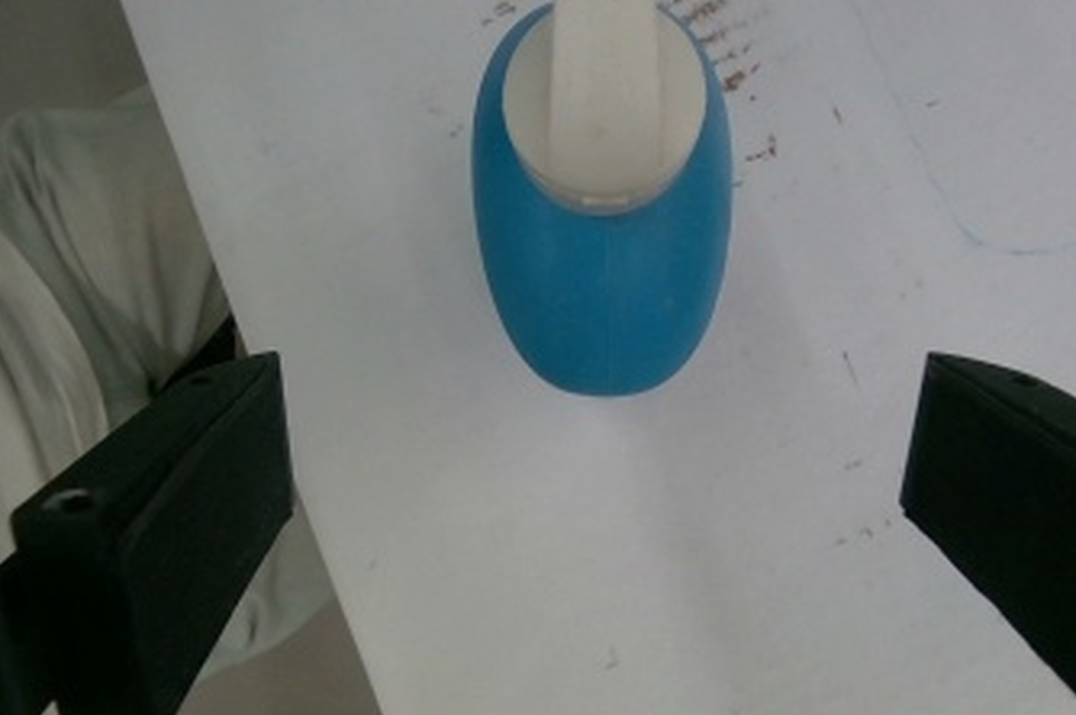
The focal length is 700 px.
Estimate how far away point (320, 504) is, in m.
0.305
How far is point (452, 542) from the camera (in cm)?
29.9
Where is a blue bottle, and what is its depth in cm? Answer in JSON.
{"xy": [600, 140], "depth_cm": 10.8}
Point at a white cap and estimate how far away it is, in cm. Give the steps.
Location: (604, 88)
Opposite edges: (530, 168), (676, 22)
Span in pixels = sqrt((676 - 530)**2 + (168 - 22)**2) = 206 px
True span ~ 3.1 cm
Depth = focal length * true span / span in pixels = 700 * 3.1 / 206 = 10.5 cm
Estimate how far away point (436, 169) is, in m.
0.308
